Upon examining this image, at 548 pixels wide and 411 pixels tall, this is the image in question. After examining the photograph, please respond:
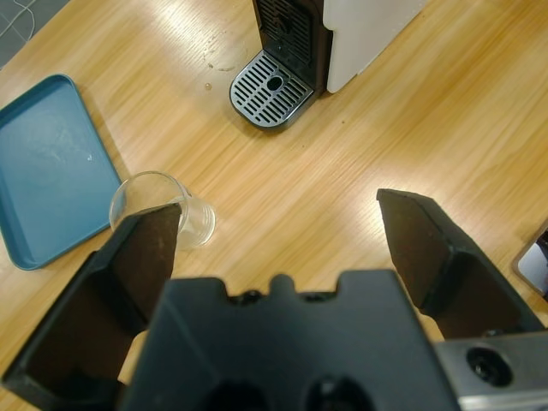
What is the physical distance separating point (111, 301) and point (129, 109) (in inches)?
13.63

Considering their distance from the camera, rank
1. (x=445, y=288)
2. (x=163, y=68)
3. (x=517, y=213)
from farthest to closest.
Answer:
(x=163, y=68), (x=517, y=213), (x=445, y=288)

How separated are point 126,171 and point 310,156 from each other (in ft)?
0.770

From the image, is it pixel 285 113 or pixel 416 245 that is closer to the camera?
pixel 416 245

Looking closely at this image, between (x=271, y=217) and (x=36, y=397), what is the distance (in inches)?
10.08

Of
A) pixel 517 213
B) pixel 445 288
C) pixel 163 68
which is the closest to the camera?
pixel 445 288

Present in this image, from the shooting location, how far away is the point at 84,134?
33.5 cm

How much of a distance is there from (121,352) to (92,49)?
45.3cm

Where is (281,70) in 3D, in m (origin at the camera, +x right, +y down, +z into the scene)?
(0.002, -0.176, 0.296)

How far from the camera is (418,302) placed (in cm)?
9.0

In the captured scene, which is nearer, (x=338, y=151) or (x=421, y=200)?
(x=421, y=200)

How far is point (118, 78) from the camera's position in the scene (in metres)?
0.344

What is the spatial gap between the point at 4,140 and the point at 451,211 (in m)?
0.595

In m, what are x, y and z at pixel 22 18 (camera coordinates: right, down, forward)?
(-1.435, -1.137, 1.304)

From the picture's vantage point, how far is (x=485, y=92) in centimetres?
29.6

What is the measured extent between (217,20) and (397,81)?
0.824 ft

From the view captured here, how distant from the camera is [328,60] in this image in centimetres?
25.7

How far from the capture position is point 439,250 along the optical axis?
7.8 centimetres

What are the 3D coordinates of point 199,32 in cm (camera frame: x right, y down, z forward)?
(-10.9, -25.7, 34.2)

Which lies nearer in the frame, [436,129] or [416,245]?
[416,245]

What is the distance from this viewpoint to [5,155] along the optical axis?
344 mm

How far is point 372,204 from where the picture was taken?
291mm

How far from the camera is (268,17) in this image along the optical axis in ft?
0.797
